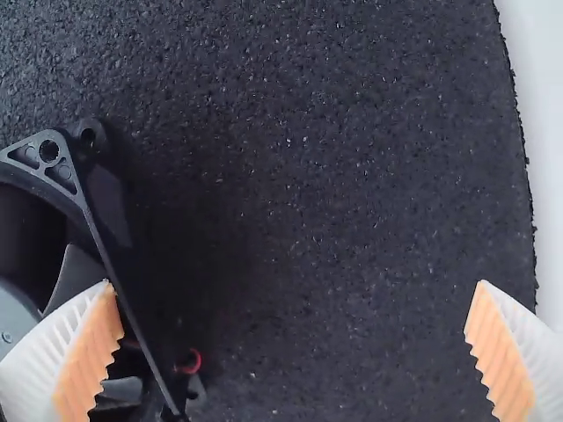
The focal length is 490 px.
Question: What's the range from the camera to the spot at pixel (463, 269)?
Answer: about 5.5 in

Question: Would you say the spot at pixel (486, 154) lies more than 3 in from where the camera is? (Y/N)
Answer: Y

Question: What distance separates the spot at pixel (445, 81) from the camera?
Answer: about 4.8 in

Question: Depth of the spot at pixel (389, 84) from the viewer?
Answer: about 4.8 in

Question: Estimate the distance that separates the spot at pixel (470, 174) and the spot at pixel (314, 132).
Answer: about 1.9 in

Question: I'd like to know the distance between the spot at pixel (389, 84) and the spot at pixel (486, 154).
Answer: about 1.4 in

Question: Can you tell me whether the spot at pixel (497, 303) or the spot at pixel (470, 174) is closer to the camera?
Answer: the spot at pixel (497, 303)

